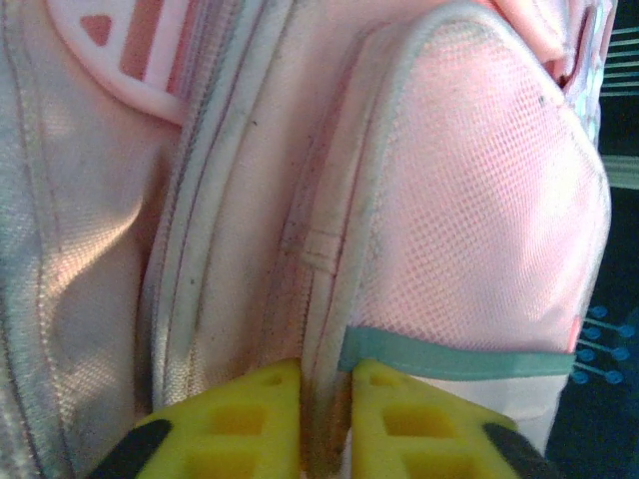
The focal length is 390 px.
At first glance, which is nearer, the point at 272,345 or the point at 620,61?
the point at 272,345

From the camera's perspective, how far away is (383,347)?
9.8 cm

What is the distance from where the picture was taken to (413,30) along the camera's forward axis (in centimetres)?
9.1

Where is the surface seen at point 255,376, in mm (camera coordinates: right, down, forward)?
(-13, 28, 80)

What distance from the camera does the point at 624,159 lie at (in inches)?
25.98

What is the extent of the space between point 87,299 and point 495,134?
118 mm

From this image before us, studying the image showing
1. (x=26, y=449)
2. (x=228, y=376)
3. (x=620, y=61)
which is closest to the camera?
(x=26, y=449)

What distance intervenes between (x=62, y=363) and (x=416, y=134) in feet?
0.32

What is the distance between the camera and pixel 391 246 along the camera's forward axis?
3.87 inches

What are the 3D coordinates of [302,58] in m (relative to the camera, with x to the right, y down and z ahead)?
(-0.004, -0.043, 0.092)

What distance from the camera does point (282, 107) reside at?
0.304 ft

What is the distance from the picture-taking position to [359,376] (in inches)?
3.13

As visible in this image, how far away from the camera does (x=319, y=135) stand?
0.10m

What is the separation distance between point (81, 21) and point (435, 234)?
97 mm

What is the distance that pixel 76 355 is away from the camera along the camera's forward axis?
0.08m

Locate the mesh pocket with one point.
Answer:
(470,200)

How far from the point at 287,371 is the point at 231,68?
0.07 metres

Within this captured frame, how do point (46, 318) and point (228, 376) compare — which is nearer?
point (46, 318)
